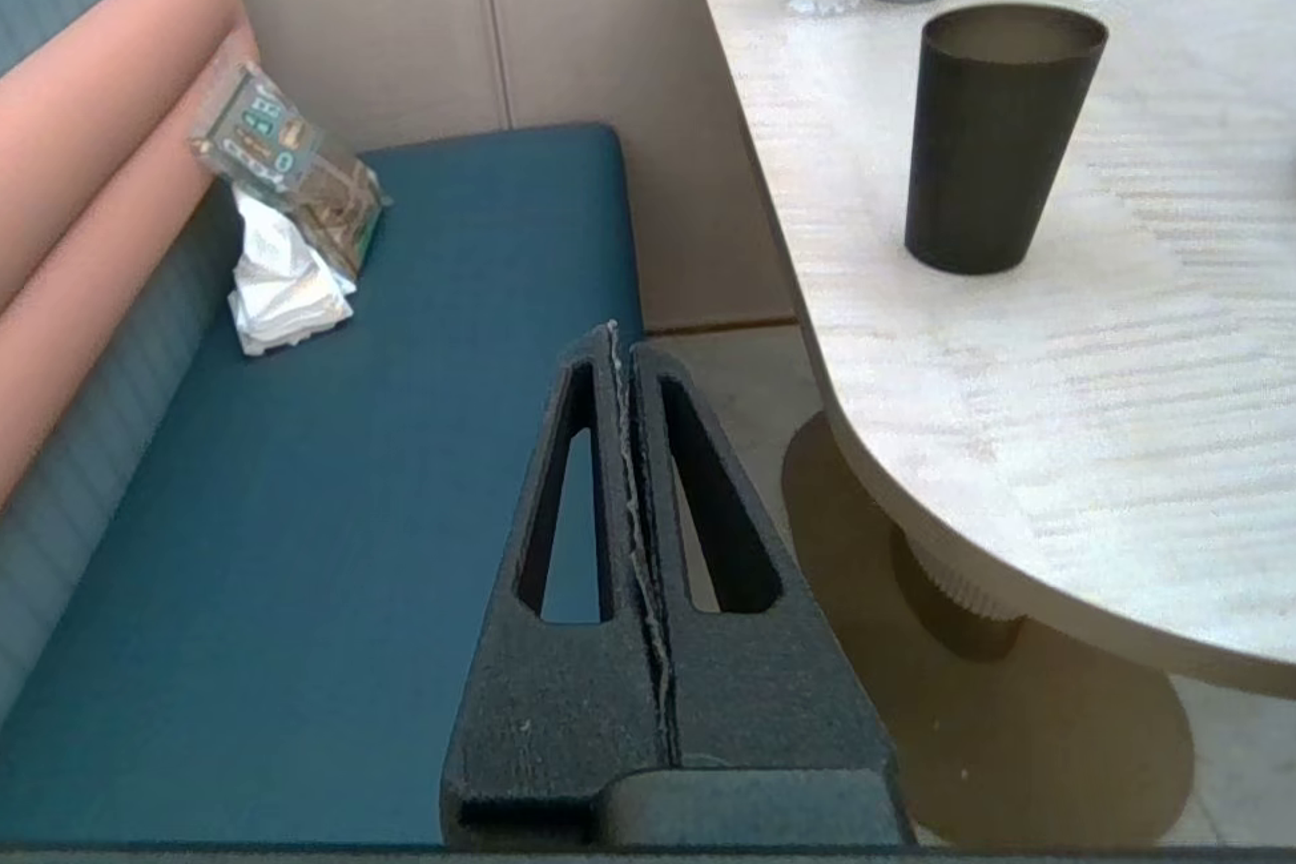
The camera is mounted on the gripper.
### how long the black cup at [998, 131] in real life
5.2 in

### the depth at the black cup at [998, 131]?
15.7 in

